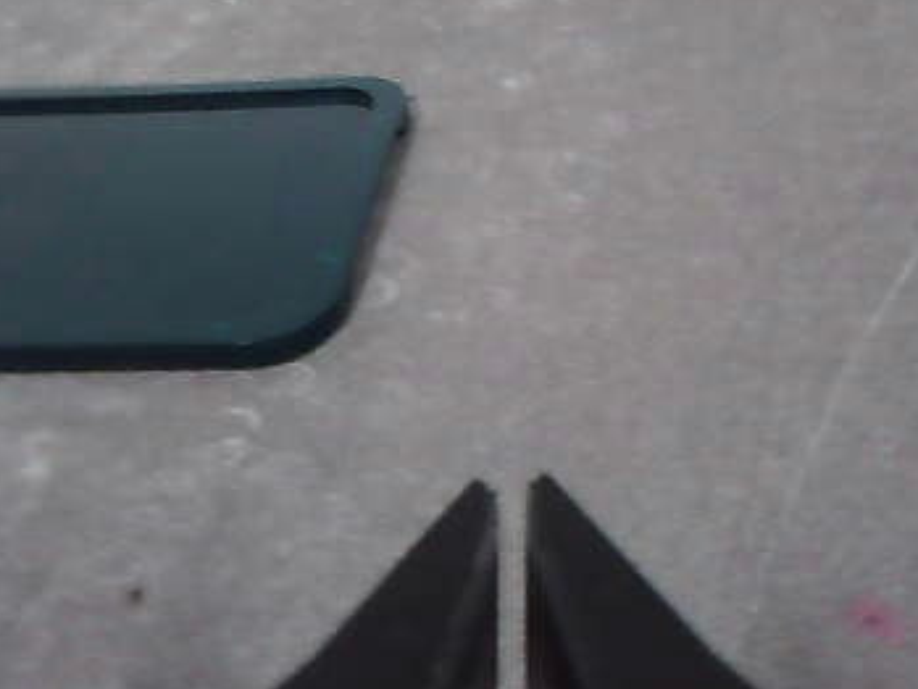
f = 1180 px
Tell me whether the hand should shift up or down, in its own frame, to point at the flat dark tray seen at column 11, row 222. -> It's down.
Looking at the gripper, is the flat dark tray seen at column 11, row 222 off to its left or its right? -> Left, that's it.
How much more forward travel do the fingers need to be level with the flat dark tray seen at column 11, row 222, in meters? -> 0.271 m in the pointing direction.
